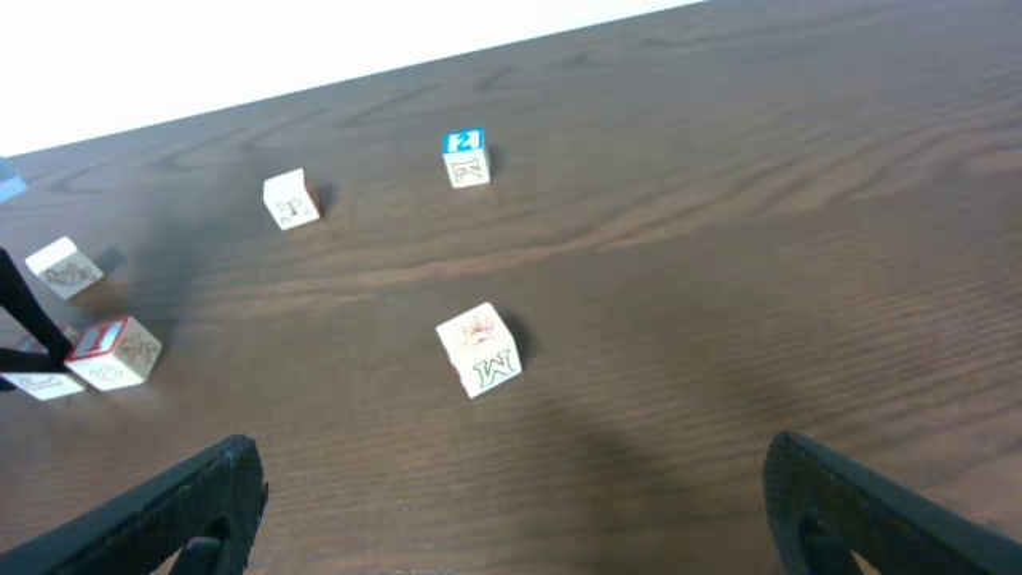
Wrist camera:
**For a viewer looking at a mirror reflection of this photo, which item sits on the right-hand side, the white block at (289, 200) or the white cube at (467, 158)?**
the white block

**Which way should I push the white cube at (467, 158) to get it closer to the white block at (289, 200): right or left, from the camera's view?**
left

